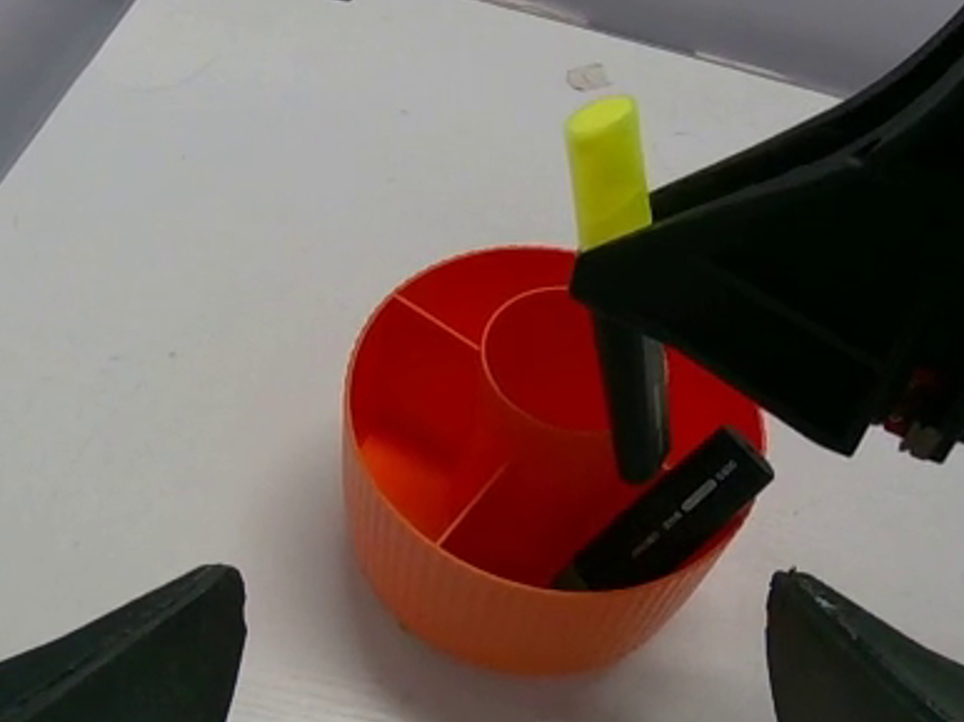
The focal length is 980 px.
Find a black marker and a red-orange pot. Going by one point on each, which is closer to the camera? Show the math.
Black marker: at (663, 515), depth ≈ 32.3 cm
Red-orange pot: at (418, 368), depth ≈ 36.9 cm
Comparison: 32.3 < 36.9
Closer: black marker
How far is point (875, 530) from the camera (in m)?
0.453
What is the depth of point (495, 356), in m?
0.327
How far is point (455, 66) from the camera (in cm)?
58.7
